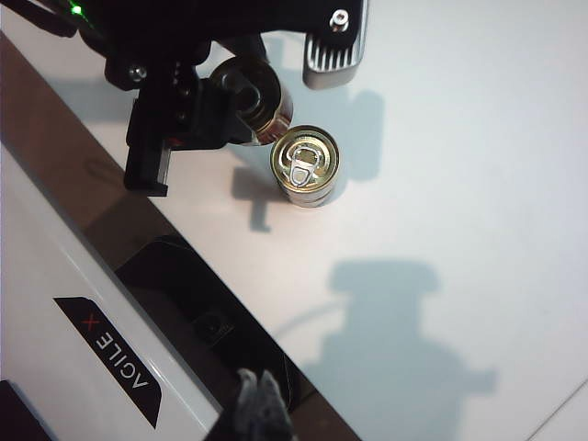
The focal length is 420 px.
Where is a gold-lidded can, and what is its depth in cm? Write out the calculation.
Position in the image: (305, 155)
Edges: (270, 157), (336, 173)
Apparent size = √((336 − 270)² + (173 − 157)²) = 68 px
Actual size ≈ 5.3 cm
Distance from the camera = focal length × actual size ÷ apparent size = 420 × 5.3 ÷ 68 = 32.7 cm
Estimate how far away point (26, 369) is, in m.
0.384
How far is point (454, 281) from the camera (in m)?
0.375
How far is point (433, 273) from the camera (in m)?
0.377
